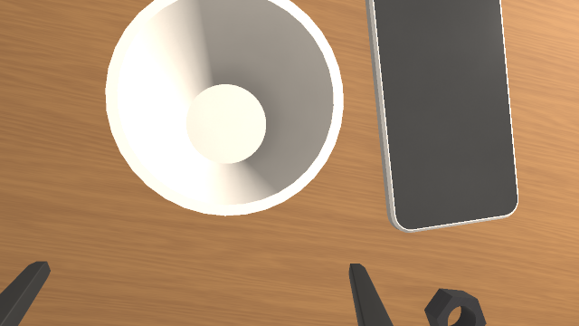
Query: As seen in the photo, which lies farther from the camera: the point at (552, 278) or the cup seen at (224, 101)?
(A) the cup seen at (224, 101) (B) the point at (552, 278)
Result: B
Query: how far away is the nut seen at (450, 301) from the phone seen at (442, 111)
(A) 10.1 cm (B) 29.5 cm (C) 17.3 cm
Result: A
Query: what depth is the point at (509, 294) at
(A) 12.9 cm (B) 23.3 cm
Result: B
